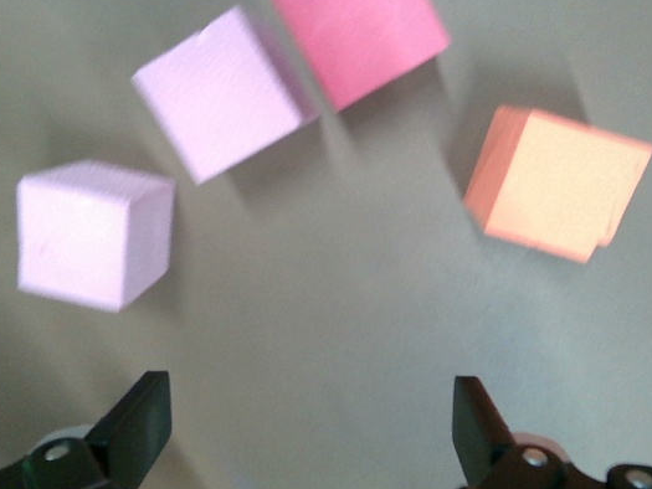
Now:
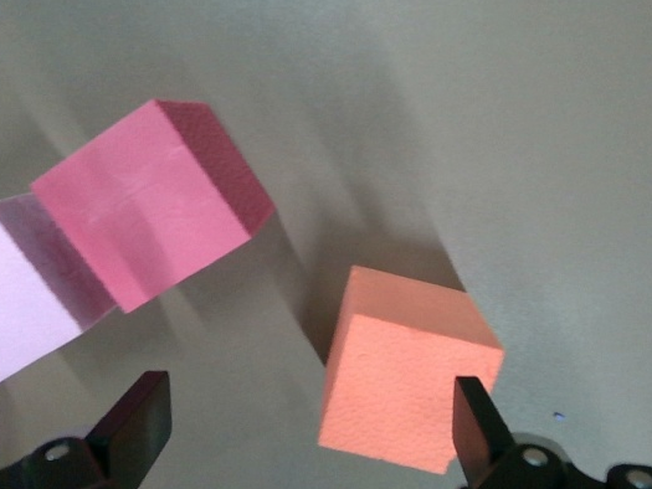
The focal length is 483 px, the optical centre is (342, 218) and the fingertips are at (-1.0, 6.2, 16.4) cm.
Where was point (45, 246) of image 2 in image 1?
[275, 50]
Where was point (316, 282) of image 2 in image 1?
[463, 123]
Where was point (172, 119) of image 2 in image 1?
out of view
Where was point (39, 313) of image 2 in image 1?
[267, 105]
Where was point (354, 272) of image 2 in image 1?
[501, 110]
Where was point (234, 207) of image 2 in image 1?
[436, 19]
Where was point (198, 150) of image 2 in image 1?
out of view
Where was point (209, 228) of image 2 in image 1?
[416, 36]
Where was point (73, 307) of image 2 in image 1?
[293, 103]
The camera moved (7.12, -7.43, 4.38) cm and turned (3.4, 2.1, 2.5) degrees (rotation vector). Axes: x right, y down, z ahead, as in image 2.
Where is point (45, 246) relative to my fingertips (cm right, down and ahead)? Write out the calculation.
Match in image 1: (275, 50)
Lens distortion: small
Corrected for the turn = (275, 50) rotated by (-3.4, -2.1, -2.5) degrees = (252, 84)
Parallax in x = 252 - 45 = 207 px
Pixels from centre = 252 - 342 = -90 px
Depth = (focal length * move right - pixels from centre * move ahead) / parallax = (483 * 7.12 - (-90) * 4.38) / 207 = (3438.96 - (-394.2)) / 207 = 3833.16 / 207 = 18.5 cm
Right of the camera = (x - centre x) * depth / focal length = (45 - 342) * 18.5 / 483 = -11.4 cm
Down from the camera = (y - centre y) * depth / focal length = (246 - 218) * 18.5 / 483 = 1.1 cm
From the fingertips = (right, down, depth) - fingertips = (-11.4, 1.1, 18.5) - (-1.0, 6.2, 16.4) = (-10.4, -5.1, 2.1) cm
Between the fingers? no
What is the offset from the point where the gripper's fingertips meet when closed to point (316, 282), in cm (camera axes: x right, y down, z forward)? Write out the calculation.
Match in image 1: (463, 123)
Lens distortion: small
Corrected for the turn = (463, 123) rotated by (-3.4, -2.1, -2.5) degrees = (440, 148)
Parallax in y = 148 - 282 = -134 px
Pixels from centre = 148 - 218 = -70 px
Depth = (focal length * move down - pixels from centre * move ahead) / parallax = (483 * (-7.43) - (-70) * 4.38) / (-134) = (-3588.69 - (-306.6)) / (-134) = -3282.09 / (-134) = 24.5 cm
Right of the camera = (x - centre x) * depth / focal length = (316 - 342) * 24.5 / 483 = -1.3 cm
Down from the camera = (y - centre y) * depth / focal length = (282 - 218) * 24.5 / 483 = 3.2 cm
From the fingertips = (right, down, depth) - fingertips = (-1.3, 3.2, 24.5) - (-1.0, 6.2, 16.4) = (-0.3, -3.0, 8.1) cm
Between the fingers? no
